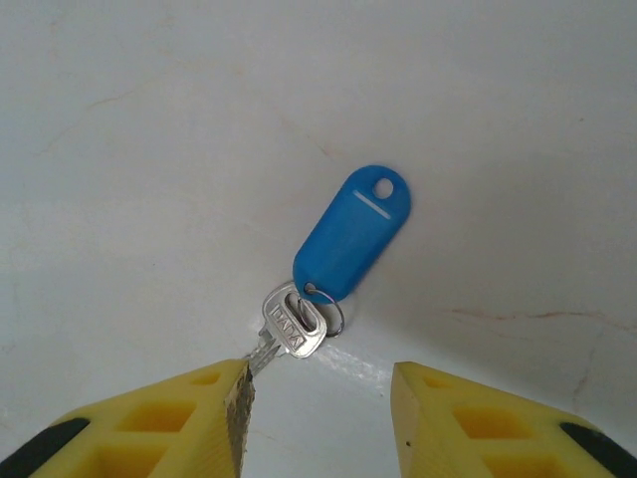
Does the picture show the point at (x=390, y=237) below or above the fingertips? Above.
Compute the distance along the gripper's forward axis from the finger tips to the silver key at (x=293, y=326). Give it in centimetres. 3.8 centimetres.
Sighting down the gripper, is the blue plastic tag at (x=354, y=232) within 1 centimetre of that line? No.
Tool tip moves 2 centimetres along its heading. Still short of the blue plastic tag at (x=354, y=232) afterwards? Yes.
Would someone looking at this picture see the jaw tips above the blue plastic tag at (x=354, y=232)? No.
